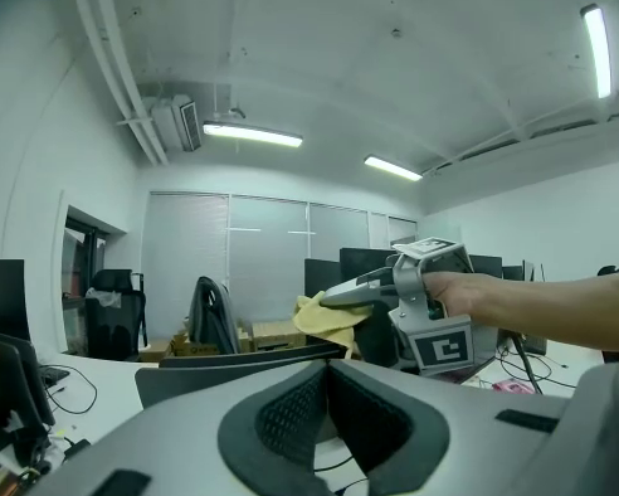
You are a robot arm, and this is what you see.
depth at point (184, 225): 2.375 m
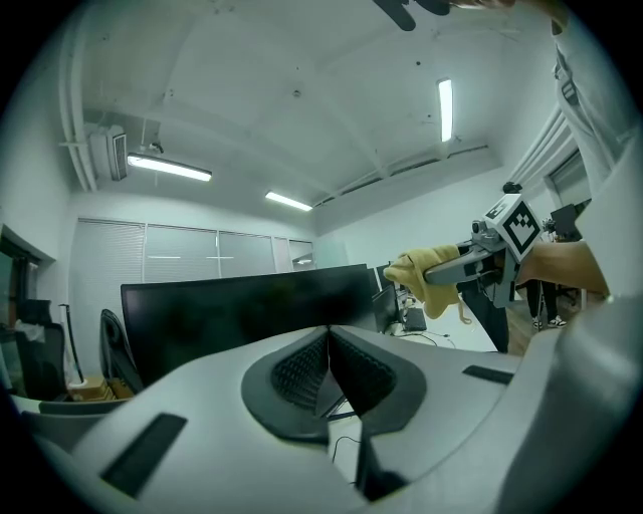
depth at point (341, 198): 4.367 m
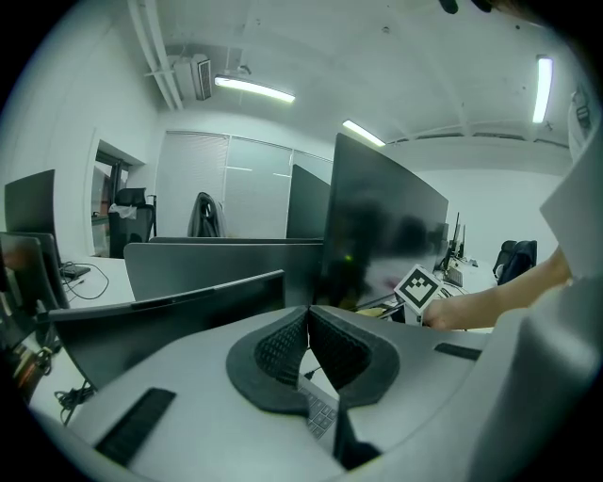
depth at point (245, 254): 0.273 m
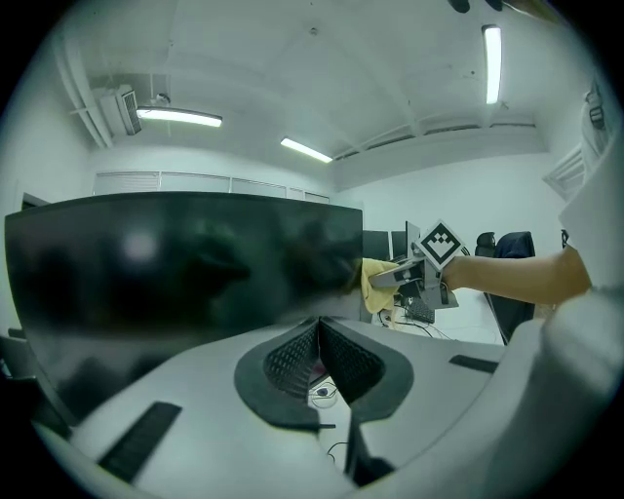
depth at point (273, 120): 2.376 m
